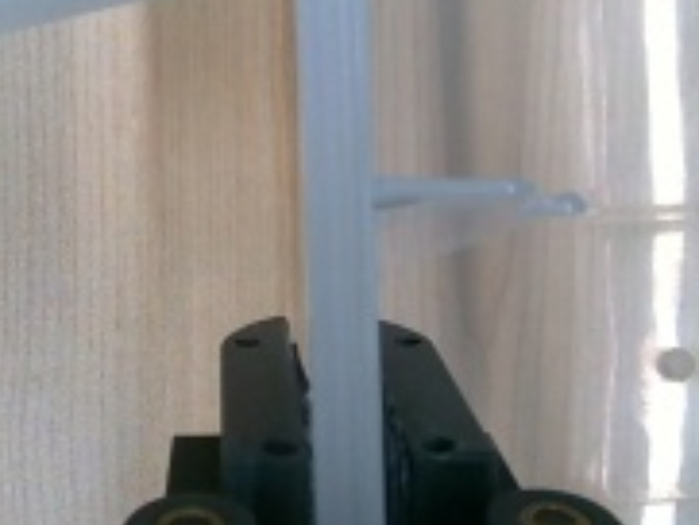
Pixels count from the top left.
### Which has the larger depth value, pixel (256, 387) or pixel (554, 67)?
When pixel (256, 387) and pixel (554, 67) are compared by camera distance, the farther is pixel (554, 67).

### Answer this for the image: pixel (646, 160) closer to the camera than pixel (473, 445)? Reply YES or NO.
NO.

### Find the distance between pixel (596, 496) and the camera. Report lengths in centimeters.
Pixel (596, 496) sits 16 cm from the camera.

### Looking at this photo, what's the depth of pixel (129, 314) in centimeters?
The depth of pixel (129, 314) is 16 cm.

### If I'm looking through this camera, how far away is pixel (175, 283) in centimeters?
Pixel (175, 283) has a depth from the camera of 16 cm.

